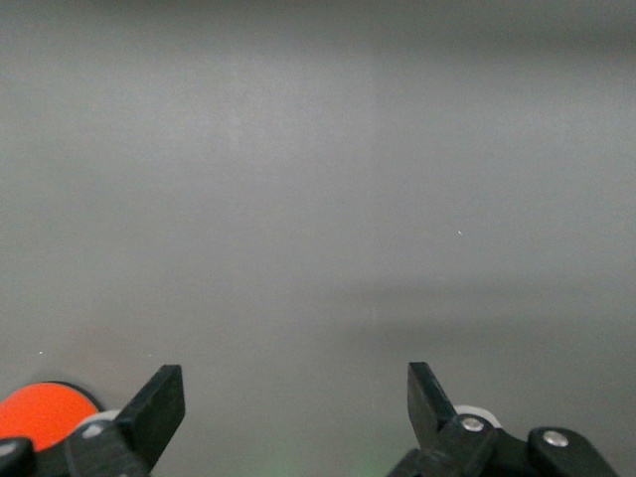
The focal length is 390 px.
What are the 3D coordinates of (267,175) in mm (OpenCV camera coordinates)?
(-82, -104, 593)

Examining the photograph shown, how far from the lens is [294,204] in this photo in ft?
1.967

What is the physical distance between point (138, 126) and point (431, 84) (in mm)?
448

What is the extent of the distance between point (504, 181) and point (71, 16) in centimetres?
69.5

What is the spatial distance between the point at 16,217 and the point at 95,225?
5.04 inches

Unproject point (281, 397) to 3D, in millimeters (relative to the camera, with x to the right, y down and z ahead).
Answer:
(-67, 262, 649)

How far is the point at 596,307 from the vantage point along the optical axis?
24.47 inches

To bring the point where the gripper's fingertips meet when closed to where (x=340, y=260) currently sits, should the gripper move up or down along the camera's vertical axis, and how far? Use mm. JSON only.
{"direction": "up", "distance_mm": 34}

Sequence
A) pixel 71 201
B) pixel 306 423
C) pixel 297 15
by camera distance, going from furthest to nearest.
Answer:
pixel 306 423, pixel 71 201, pixel 297 15

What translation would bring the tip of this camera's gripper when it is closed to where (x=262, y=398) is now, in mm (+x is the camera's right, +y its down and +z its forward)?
(-88, 202, 485)

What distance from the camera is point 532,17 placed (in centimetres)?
55.6

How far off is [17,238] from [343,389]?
58.4 cm

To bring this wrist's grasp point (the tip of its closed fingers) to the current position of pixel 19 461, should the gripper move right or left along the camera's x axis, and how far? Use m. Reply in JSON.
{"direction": "left", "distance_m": 0.065}

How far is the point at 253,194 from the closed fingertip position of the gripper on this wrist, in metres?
0.465

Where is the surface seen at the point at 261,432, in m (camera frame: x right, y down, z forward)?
(-0.102, 0.327, 0.659)

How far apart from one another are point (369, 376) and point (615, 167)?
1.664ft

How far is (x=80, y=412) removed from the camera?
0.625 m

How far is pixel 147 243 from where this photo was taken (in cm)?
61.2

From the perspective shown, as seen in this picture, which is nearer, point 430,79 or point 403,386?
point 430,79

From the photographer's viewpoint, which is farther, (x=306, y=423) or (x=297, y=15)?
(x=306, y=423)

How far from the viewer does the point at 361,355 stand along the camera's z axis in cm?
63.6

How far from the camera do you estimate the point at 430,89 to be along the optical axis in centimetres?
57.3

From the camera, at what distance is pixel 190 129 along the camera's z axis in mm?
585

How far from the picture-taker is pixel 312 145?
23.08 inches

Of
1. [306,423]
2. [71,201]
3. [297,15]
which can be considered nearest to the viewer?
[297,15]

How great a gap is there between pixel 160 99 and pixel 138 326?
1.192 ft
